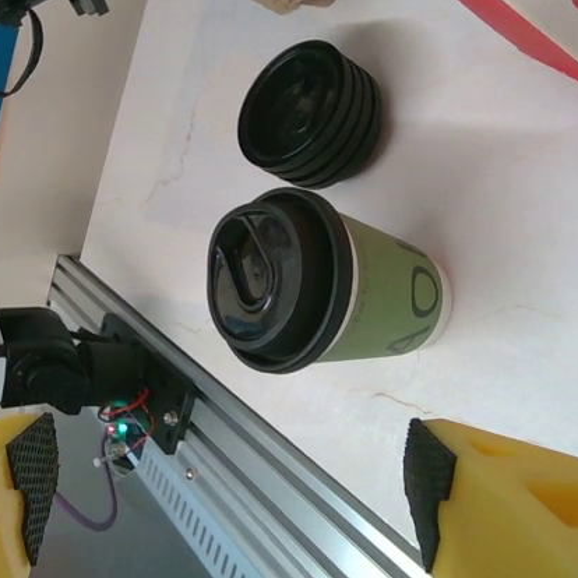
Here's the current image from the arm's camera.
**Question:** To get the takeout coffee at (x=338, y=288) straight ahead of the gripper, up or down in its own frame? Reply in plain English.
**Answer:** To aim directly at the takeout coffee at (x=338, y=288), the end effector must shift, in its own frame, down.

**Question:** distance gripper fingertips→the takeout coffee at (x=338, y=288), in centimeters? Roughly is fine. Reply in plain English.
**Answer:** From the end effector fingertips to the takeout coffee at (x=338, y=288) it is 15 cm.

